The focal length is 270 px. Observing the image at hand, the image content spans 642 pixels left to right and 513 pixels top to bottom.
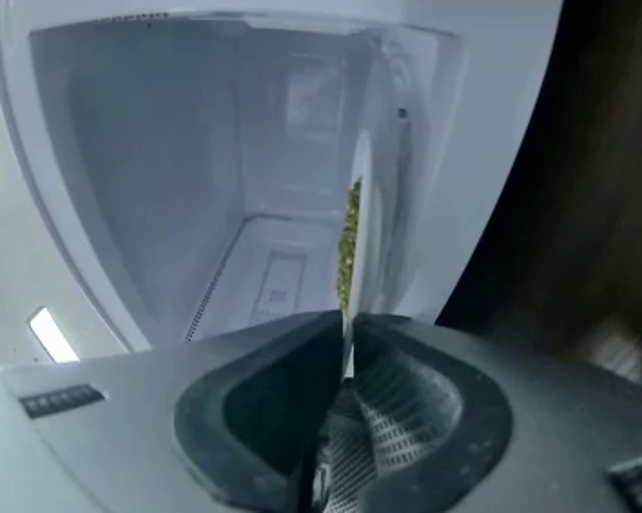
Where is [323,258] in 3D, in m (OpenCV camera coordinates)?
(0.004, 0.003, 0.405)

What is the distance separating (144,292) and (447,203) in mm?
219

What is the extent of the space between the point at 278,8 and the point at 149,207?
0.600 ft

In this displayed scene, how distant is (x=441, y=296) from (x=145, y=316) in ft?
0.703

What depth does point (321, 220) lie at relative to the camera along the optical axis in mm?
435

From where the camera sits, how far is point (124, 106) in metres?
0.132

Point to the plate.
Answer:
(363,180)

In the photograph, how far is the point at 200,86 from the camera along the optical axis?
0.218m

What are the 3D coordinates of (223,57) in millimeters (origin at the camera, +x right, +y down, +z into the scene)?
(-113, -208, 237)

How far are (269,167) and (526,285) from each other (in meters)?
0.354

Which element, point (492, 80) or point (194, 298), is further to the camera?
point (194, 298)

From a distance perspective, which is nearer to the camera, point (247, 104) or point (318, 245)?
point (247, 104)

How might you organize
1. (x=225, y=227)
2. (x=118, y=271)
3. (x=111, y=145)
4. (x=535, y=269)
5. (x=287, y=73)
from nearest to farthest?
(x=535, y=269) < (x=111, y=145) < (x=118, y=271) < (x=287, y=73) < (x=225, y=227)

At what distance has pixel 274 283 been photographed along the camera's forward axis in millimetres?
377

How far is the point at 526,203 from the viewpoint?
0.104 m

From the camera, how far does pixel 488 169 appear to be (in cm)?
8.5

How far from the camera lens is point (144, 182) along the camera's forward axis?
0.178 m

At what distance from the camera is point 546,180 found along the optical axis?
91mm
